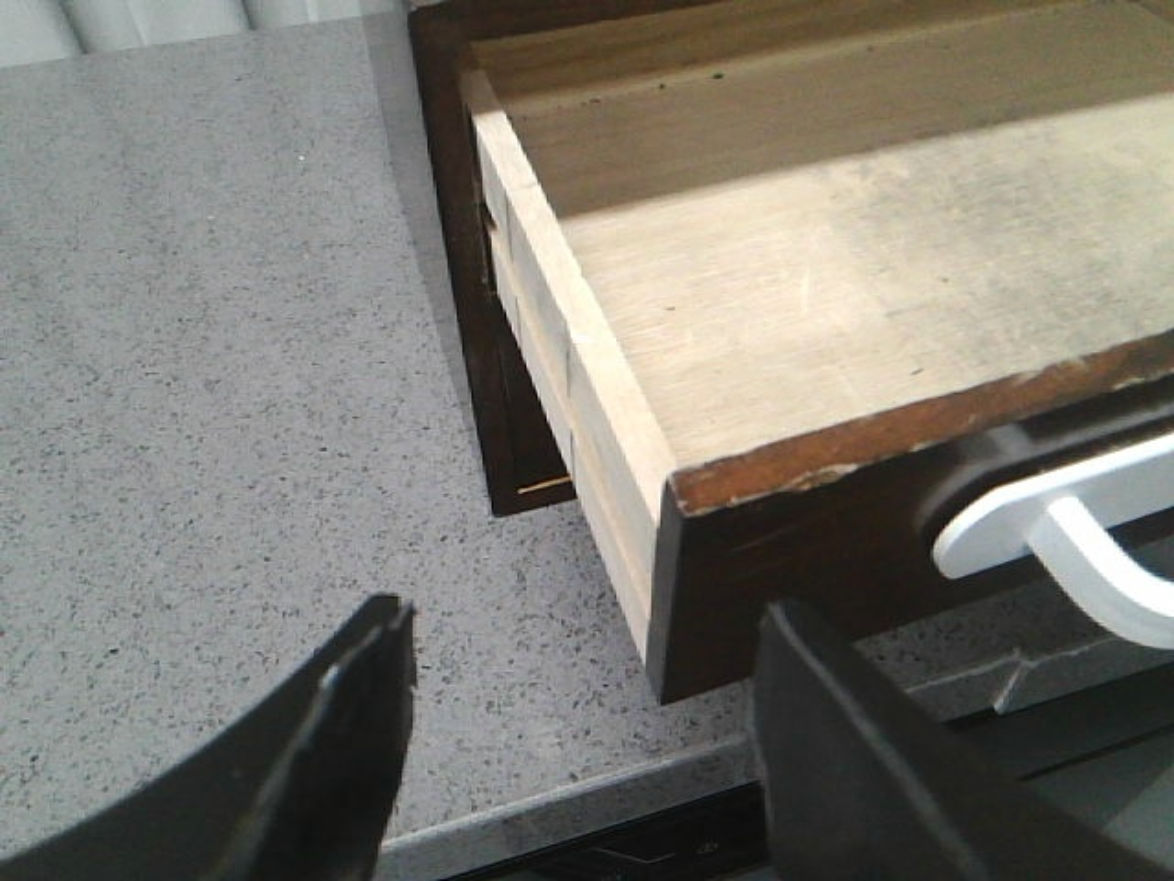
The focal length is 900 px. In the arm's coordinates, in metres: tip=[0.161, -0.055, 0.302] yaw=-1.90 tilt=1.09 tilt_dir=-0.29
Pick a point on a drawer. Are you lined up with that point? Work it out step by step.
Drawer: at (826, 265)
Spot straight below the gripper: below the picture
Error right in the picture ≈ 0.074 m
Error up in the picture ≈ 0.180 m
Picture right, in the arm's axes = (cos(yaw), sin(yaw)) = (cos(-1.90), sin(-1.90)) = (-0.323, -0.946)
Picture up, in the arm's axes = (-sin(yaw), cos(yaw)) = (0.946, -0.323)
Move = error right × picture right + error up × picture up = 0.074 × (-0.323, -0.946) + 0.180 × (0.946, -0.323) = (0.146, -0.128) m
Goal = tip + move = (0.161, -0.055) + (0.146, -0.128) = (0.307, -0.183) m
Length of the move = √(0.146² + (-0.128)²) = 0.194 m
Lined up (within 0.02 m)? 0.194 ≥ 0.02, so no
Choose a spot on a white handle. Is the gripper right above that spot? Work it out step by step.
White handle: at (1053, 514)
Spot straight below the gripper: below the picture
Error right in the picture ≈ 0.087 m
Error up in the picture ≈ 0.046 m
Picture right, in the arm's axes = (cos(yaw), sin(yaw)) = (cos(-1.90), sin(-1.90)) = (-0.323, -0.946)
Picture up, in the arm's axes = (-sin(yaw), cos(yaw)) = (0.946, -0.323)
Move = error right × picture right + error up × picture up = 0.087 × (-0.323, -0.946) + 0.046 × (0.946, -0.323) = (0.015, -0.097) m
Goal = tip + move = (0.161, -0.055) + (0.015, -0.097) = (0.176, -0.152) m
Length of the move = √(0.015² + (-0.097)²) = 0.098 m
Lined up (within 0.02 m)? 0.098 ≥ 0.02, so no
